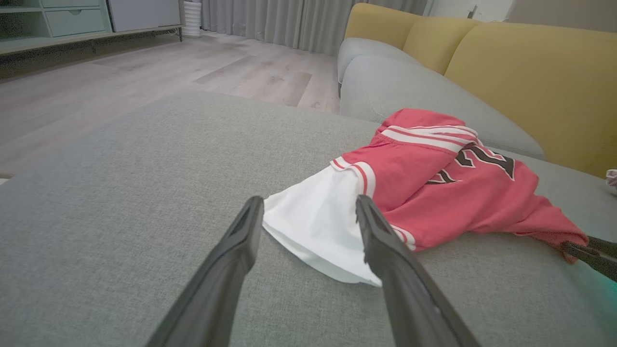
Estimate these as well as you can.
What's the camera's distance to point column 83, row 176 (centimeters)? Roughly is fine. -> It's 23 cm away.
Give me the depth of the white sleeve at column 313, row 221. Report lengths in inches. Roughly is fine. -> 8 in, roughly.
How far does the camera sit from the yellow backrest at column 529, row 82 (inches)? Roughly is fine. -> Maybe 32 in.
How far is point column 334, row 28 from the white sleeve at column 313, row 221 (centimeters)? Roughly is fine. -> ~371 cm
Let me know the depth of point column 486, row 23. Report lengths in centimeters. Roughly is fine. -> I'd estimate 122 cm.
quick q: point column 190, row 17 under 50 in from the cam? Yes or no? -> no
